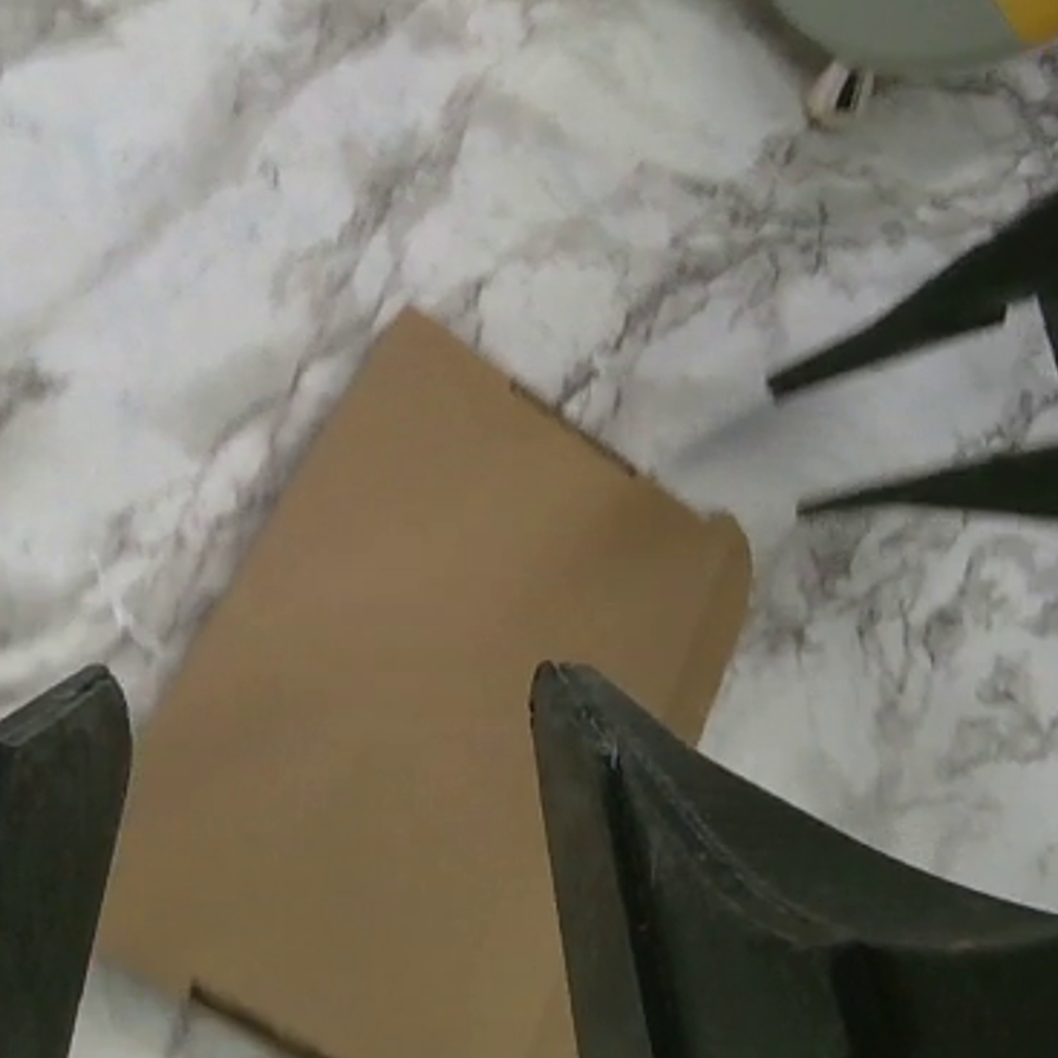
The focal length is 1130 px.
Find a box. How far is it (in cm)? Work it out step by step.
Location: (419, 750)
Edge pixels: (283, 1041), (624, 465)
Apparent size = √((624 − 283)² + (1041 − 465)²) = 669 px
True size ≈ 19.6 cm
Distance = focal length × true size / apparent size = 1130 × 19.6 / 669 = 33.1 cm
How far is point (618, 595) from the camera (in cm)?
34.9
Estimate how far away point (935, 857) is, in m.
0.410
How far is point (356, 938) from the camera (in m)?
0.295
